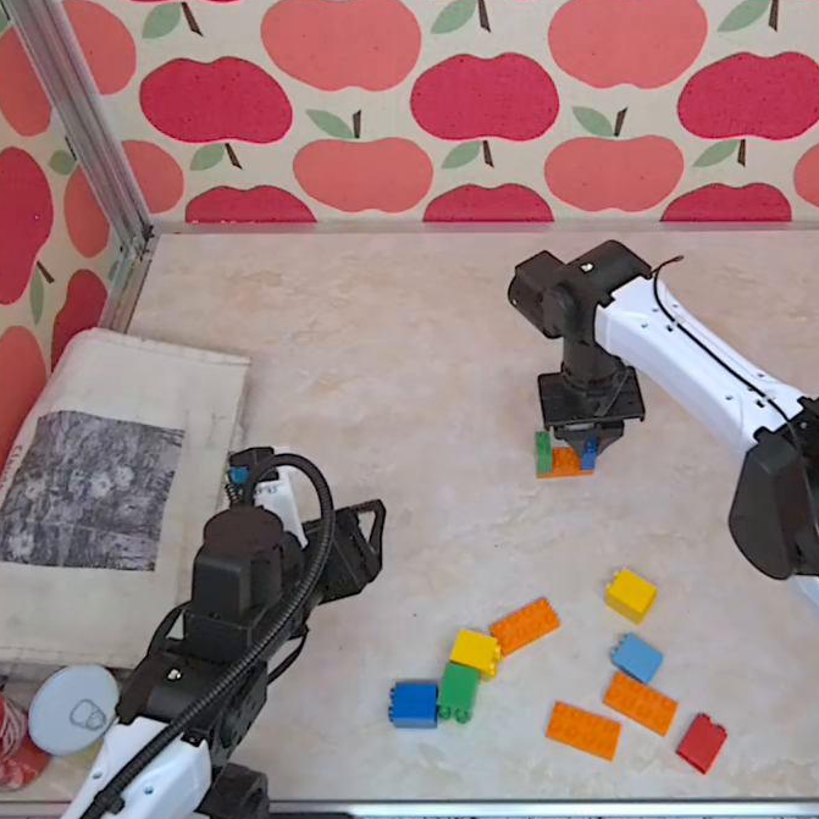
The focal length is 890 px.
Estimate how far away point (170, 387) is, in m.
0.99
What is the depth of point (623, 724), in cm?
82.6
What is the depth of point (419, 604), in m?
0.91
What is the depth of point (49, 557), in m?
0.87
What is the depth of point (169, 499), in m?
0.95
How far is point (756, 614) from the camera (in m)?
0.89
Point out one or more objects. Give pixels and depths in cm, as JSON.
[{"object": "orange lego plate", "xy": [627, 696], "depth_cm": 83.4}, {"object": "yellow lego brick", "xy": [480, 651], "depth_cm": 84.4}, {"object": "red lego brick", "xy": [702, 742], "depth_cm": 80.6}, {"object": "red soda can", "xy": [0, 735], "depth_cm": 73.0}, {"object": "green lego brick", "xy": [458, 684], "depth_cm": 83.2}, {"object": "orange lego plate bottom", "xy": [586, 734], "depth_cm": 81.2}]
